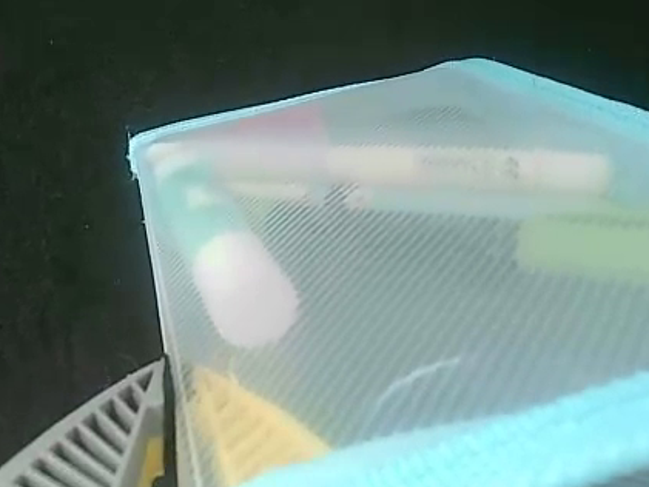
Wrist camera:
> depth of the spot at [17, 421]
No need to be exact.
33 cm
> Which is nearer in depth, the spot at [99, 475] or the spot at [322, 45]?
the spot at [99, 475]
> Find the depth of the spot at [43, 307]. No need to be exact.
33 cm
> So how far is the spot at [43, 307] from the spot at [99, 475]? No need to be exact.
26 cm
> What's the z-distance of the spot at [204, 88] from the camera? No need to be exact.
35 cm
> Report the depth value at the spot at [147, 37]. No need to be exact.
35 cm
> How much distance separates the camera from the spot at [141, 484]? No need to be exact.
10 cm
